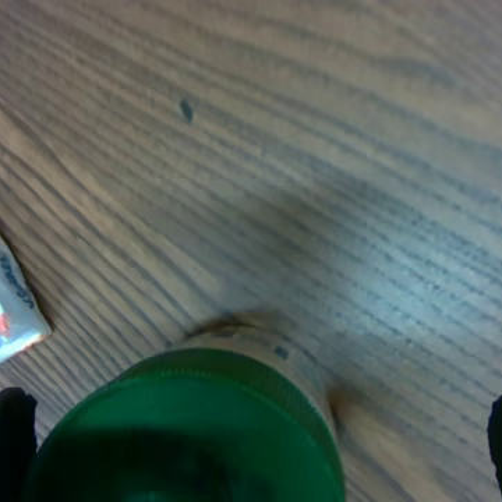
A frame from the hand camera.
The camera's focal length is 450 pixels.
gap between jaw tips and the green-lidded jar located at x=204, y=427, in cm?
1.6
